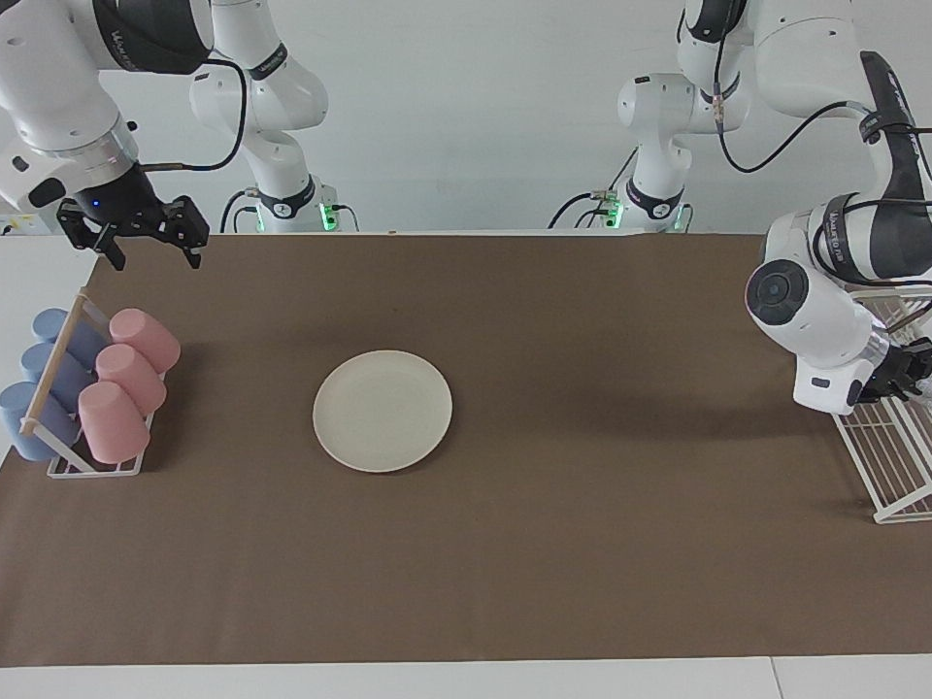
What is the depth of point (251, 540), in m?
0.87
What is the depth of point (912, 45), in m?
1.60
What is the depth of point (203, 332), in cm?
108.6
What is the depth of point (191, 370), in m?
1.04
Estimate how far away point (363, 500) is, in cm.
91.1
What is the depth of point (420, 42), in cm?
154.1
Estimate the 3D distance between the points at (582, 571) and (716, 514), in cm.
22.9
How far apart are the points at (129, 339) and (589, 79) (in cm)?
133.9
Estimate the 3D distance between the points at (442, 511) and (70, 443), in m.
0.55
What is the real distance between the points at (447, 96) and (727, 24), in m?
1.00
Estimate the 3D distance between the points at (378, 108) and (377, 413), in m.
1.06
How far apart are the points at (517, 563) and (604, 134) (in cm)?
136.5
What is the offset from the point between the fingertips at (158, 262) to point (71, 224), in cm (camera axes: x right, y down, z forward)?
-5.3, -3.0, -8.4
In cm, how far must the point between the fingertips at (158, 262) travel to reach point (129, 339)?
21.1
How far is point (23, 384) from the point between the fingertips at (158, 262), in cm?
29.3
